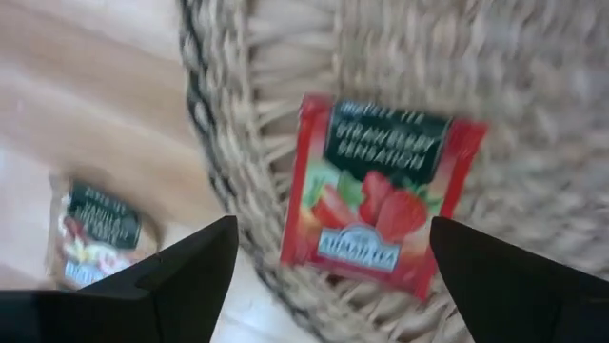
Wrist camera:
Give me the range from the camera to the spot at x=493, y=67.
4.1in.
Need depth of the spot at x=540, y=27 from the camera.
3.9in.
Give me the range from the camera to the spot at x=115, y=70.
5.6in.
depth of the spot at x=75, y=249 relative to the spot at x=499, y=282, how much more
4.0in.
